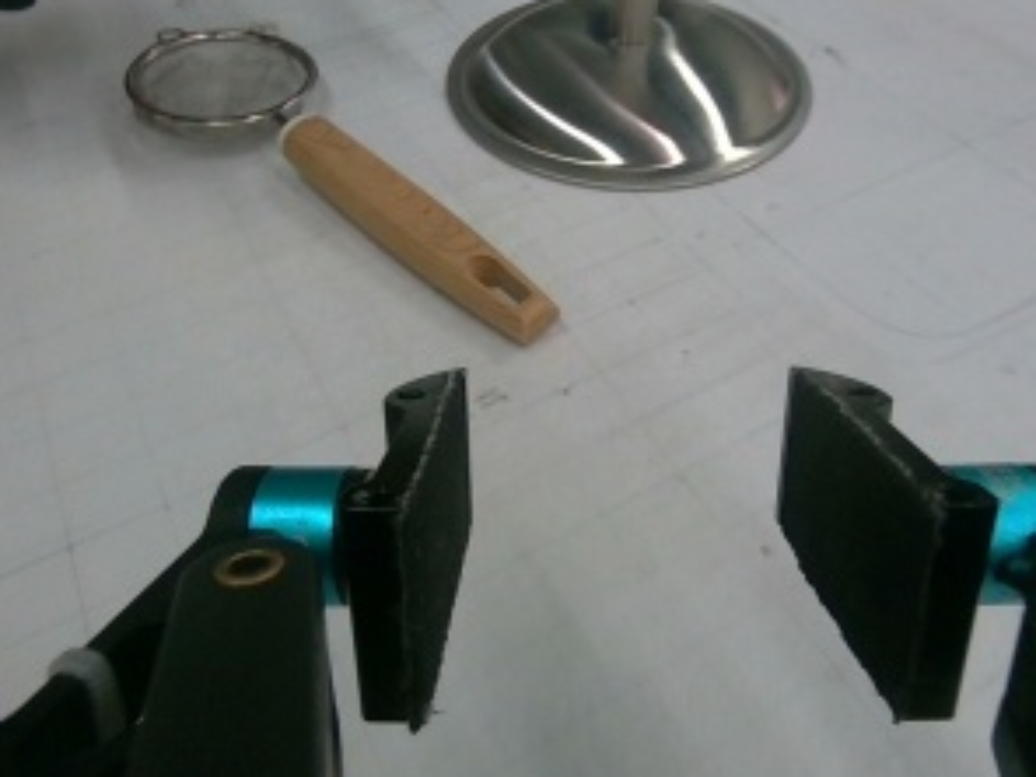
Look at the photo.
How much jaw opening does the wooden handle require in metres?
0.020
What's the depth to the wooden handle in metres?
0.241
